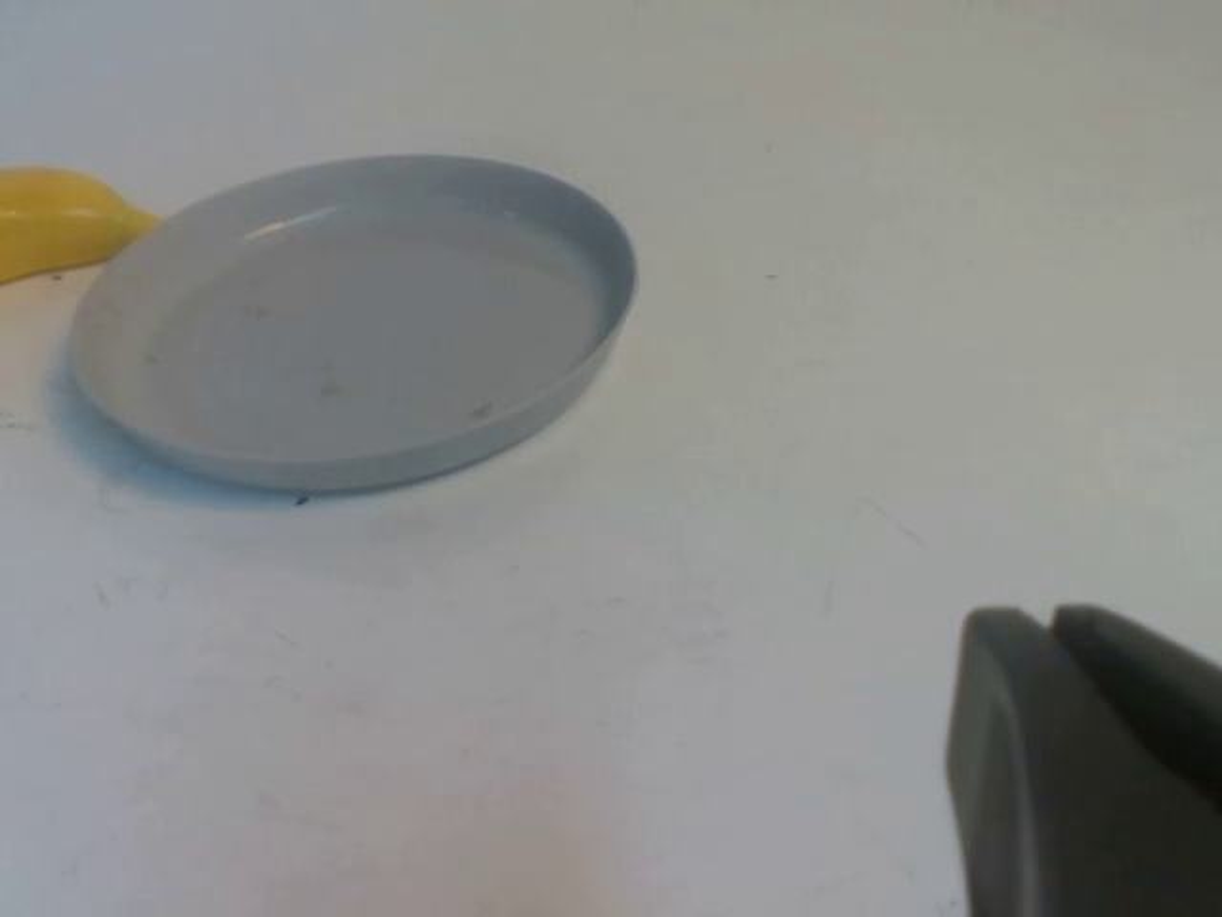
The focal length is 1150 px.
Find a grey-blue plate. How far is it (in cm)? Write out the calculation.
Pixel: (363, 316)
Edge pixels: (69, 357), (633, 294)
Apparent size = √((633 - 69)² + (357 - 294)²) = 568 px
Physical size ≈ 19.1 cm
Depth = focal length · physical size / apparent size = 1150 · 19.1 / 568 = 38.7 cm
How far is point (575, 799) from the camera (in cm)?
27.2
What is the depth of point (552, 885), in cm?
25.6
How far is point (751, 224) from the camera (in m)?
0.475
